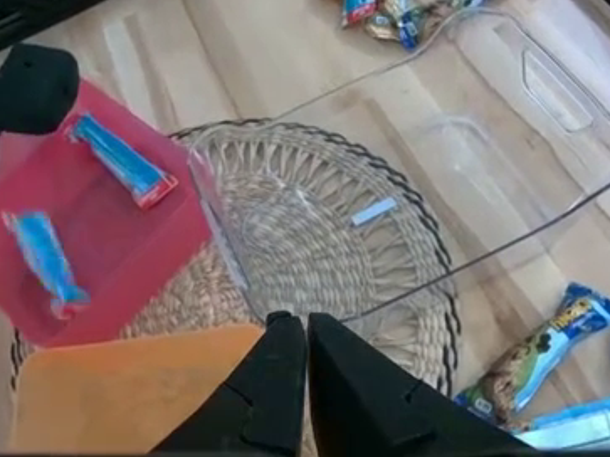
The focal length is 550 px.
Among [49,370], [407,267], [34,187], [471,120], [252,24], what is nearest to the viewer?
[49,370]

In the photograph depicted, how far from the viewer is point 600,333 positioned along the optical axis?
0.398 meters

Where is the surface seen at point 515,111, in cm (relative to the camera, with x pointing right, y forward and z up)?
(18.0, 49.1, 10.0)

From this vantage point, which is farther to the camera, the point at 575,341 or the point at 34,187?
the point at 34,187

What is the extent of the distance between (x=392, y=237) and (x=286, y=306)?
102 mm

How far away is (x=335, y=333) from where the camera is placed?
0.094 m

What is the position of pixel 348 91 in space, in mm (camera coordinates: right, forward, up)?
(40, 528, 129)

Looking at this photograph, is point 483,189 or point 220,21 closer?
point 483,189

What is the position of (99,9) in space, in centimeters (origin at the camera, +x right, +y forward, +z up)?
(-24.5, 64.1, 26.1)

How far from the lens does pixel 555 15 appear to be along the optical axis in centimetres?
53.0

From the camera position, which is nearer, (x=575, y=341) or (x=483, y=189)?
(x=575, y=341)

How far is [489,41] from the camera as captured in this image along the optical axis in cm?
52.9

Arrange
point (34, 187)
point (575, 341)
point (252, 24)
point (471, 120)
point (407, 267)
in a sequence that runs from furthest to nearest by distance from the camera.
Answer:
point (252, 24)
point (34, 187)
point (471, 120)
point (407, 267)
point (575, 341)

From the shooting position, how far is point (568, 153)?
46.5cm

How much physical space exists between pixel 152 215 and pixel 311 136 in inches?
6.38

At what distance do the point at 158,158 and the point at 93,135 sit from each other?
8.0 cm

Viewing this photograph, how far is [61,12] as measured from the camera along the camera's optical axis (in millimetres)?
636

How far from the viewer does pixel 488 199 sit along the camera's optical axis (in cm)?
45.7

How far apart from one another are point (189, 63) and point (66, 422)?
37.6 centimetres

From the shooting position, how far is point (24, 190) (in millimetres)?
530

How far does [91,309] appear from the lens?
0.397 m

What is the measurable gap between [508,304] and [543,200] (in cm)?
9.4

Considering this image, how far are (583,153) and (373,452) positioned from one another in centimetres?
45.9
